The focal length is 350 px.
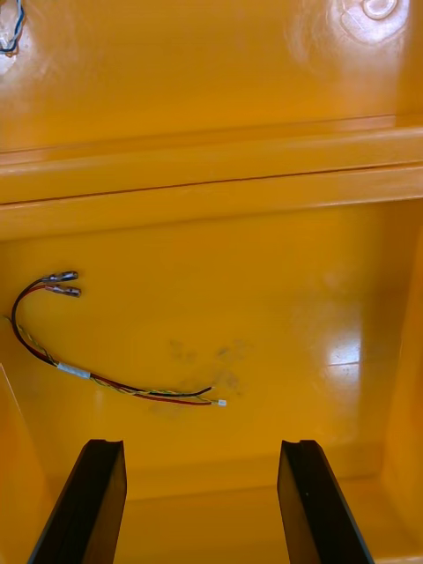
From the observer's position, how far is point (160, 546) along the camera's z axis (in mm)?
286

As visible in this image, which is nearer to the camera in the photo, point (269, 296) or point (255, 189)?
point (255, 189)

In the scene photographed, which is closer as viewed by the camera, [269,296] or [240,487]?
[269,296]

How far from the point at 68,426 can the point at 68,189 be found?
0.21 metres

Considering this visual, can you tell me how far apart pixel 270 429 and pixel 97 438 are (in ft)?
0.47

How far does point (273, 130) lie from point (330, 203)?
0.06 metres

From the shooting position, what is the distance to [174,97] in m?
0.19

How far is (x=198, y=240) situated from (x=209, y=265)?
0.02 meters

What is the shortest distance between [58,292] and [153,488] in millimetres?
206

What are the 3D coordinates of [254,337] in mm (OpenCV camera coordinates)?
(37, 40, 254)

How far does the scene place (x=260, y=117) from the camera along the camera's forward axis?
0.20 meters

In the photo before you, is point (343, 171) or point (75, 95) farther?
point (75, 95)

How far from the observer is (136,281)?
23.1cm

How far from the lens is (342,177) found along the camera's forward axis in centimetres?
14.9

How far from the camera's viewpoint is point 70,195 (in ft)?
0.48

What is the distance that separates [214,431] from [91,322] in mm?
138

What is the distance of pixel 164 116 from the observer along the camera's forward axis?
19.3 centimetres

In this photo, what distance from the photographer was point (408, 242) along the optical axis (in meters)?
0.23

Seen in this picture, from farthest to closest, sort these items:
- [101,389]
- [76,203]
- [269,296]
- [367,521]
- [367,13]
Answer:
1. [367,521]
2. [101,389]
3. [269,296]
4. [367,13]
5. [76,203]

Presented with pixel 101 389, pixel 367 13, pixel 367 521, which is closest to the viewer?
pixel 367 13

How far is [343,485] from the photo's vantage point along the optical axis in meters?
0.32

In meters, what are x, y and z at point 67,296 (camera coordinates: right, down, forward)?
(-0.091, 0.010, 0.232)

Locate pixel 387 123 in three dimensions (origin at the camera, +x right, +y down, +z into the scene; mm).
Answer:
(98, -85, 184)
